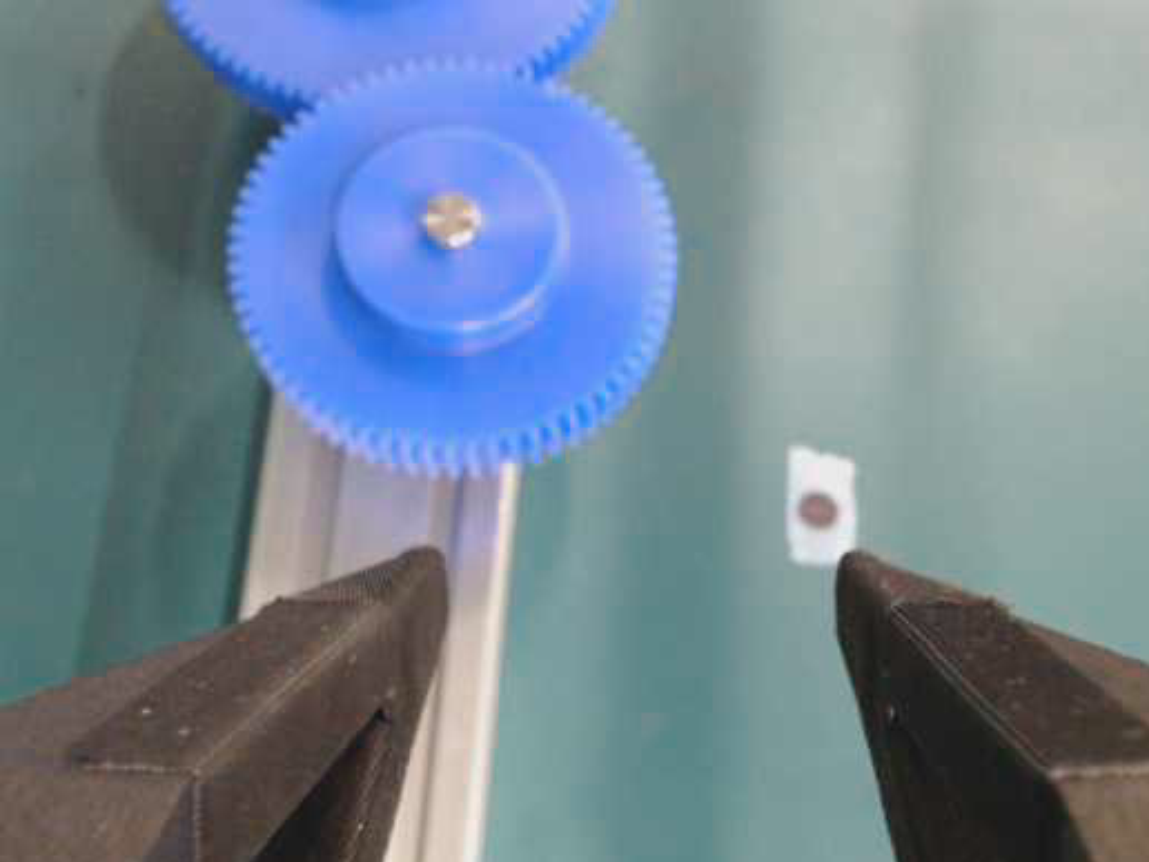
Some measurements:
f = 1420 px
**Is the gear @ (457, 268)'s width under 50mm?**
No.

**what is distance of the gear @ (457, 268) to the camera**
12.1in.

